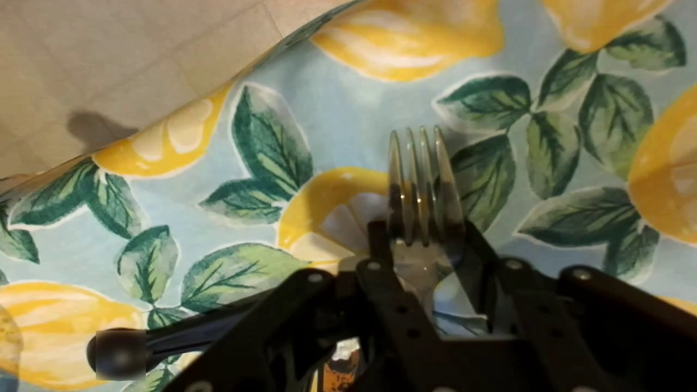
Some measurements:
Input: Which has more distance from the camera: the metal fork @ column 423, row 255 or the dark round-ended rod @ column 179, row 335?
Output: the dark round-ended rod
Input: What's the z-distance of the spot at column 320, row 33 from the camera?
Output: ~0.144 m
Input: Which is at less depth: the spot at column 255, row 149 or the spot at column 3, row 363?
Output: the spot at column 255, row 149
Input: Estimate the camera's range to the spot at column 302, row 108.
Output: ~0.148 m
